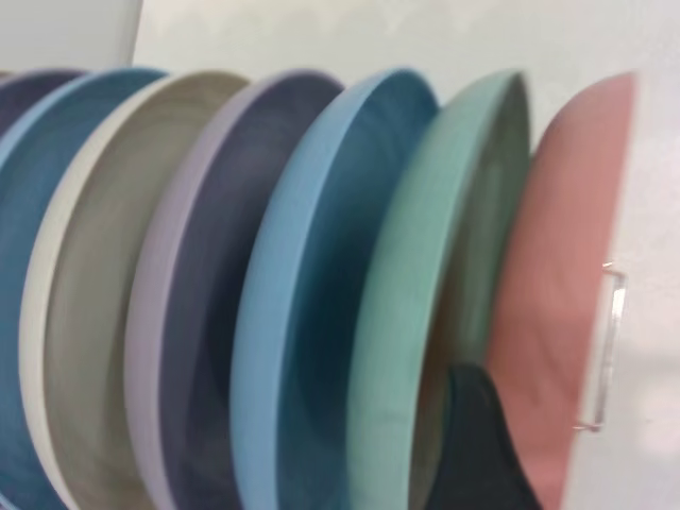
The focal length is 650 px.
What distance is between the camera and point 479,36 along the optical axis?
1.222 ft

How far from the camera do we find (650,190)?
340mm

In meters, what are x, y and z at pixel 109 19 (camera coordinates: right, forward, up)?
(-0.164, 0.455, 0.169)

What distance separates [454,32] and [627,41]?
0.093 metres

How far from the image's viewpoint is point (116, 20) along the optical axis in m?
0.454

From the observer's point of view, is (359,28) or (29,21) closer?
(359,28)

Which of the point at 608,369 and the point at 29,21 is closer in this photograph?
the point at 608,369

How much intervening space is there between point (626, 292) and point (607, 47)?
13.2cm

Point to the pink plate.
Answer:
[554, 277]

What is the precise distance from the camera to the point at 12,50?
474 mm

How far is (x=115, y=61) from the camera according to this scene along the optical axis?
1.489 ft

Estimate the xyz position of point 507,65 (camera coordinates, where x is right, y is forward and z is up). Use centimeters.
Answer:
(9.0, 36.7, 11.1)

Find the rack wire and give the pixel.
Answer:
(607, 351)

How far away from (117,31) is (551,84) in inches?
11.51

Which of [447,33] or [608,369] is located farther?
[447,33]

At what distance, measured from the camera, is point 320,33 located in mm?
406

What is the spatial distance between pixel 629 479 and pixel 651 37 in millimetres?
229

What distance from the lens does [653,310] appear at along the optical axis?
0.335m

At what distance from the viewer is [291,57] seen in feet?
1.347
